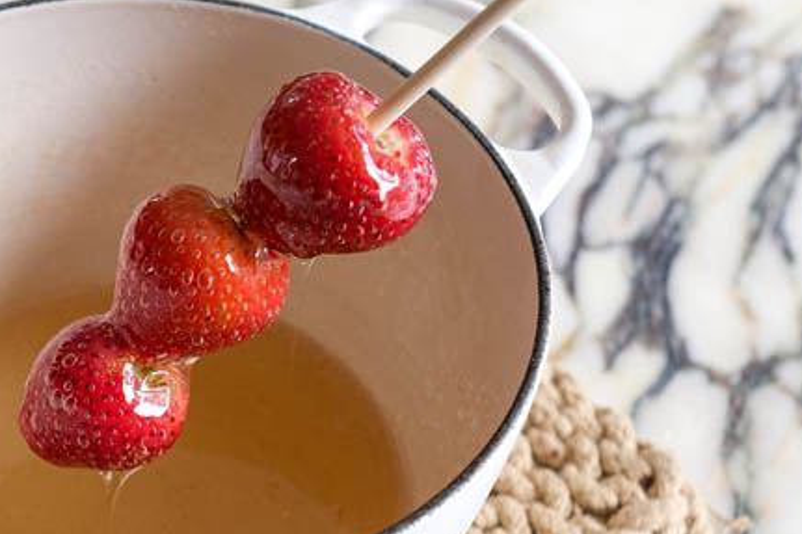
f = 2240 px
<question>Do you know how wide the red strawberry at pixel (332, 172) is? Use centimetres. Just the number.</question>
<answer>3.6</answer>
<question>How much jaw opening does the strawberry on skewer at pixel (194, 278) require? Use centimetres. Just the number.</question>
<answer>3.4</answer>
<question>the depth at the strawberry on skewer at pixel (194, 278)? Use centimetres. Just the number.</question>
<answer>45.7</answer>
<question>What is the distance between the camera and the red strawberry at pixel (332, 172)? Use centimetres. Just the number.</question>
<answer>43.8</answer>
